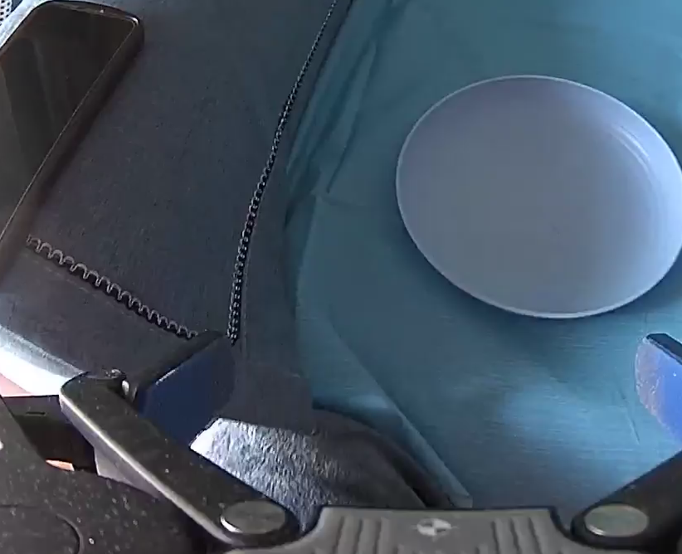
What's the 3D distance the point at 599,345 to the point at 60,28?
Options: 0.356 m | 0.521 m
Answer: 0.356 m
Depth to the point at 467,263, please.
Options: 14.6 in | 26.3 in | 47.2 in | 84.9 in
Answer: 14.6 in
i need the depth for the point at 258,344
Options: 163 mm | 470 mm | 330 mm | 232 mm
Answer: 330 mm
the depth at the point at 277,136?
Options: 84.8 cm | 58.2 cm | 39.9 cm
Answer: 39.9 cm
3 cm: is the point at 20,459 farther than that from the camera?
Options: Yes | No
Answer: Yes
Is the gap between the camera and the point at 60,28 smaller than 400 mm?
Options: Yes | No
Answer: Yes
